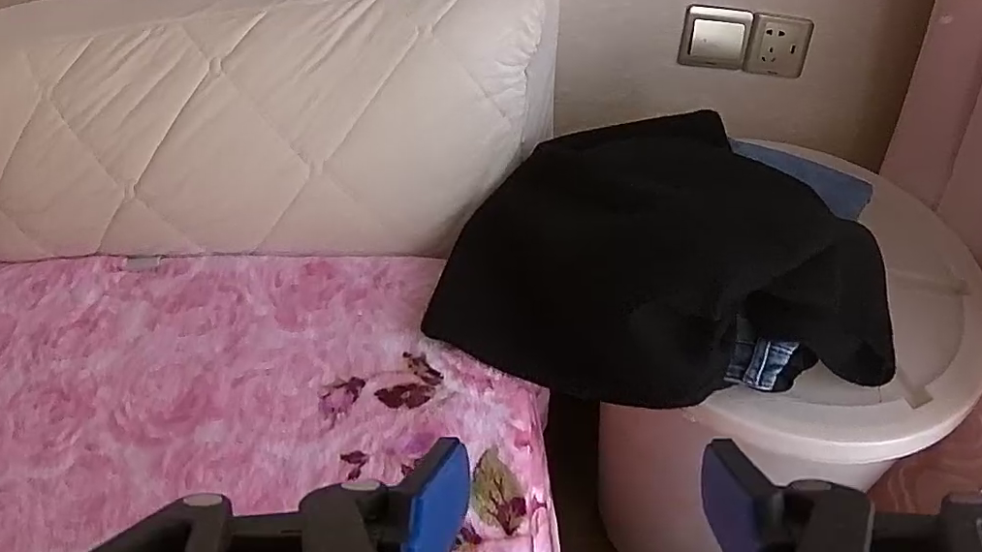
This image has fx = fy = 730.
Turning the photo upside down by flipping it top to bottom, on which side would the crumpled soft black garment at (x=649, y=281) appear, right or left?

Right.

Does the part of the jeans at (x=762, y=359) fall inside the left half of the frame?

No.

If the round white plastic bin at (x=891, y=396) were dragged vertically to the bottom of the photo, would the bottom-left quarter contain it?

No.

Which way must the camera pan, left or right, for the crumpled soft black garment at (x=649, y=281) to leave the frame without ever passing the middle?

Left.

